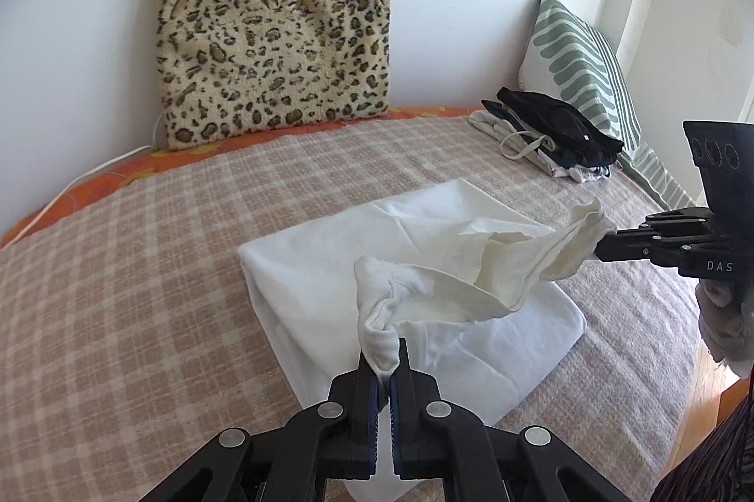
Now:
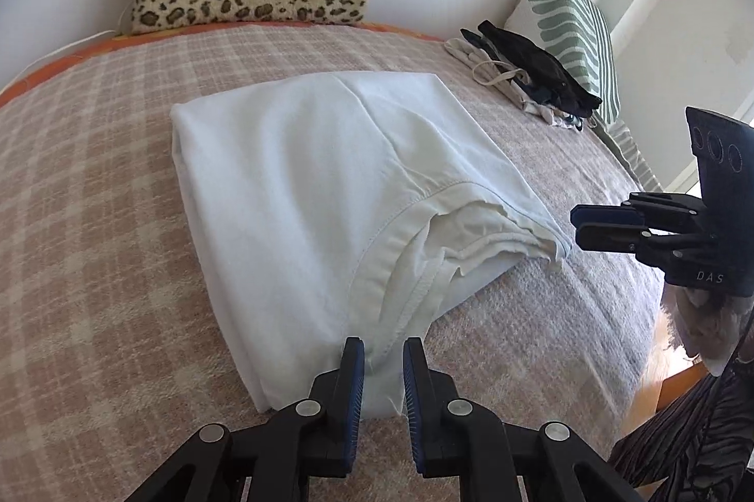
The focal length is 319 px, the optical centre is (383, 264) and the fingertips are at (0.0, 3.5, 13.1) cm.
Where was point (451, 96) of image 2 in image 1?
[482, 194]
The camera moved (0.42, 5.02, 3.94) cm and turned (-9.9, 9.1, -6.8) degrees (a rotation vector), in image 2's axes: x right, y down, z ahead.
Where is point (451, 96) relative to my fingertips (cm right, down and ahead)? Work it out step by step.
In image 1: (482, 194)
Lens distortion: too large to triangulate
Depth ~ 24.5 cm
Right of the camera ~ 5.9 cm
Down from the camera ~ -14.7 cm
From the fingertips = (right, down, depth) - fingertips = (5.9, -14.7, 24.5) - (0.0, 3.5, 13.1) = (5.9, -18.2, 11.4) cm
Between the fingers? no
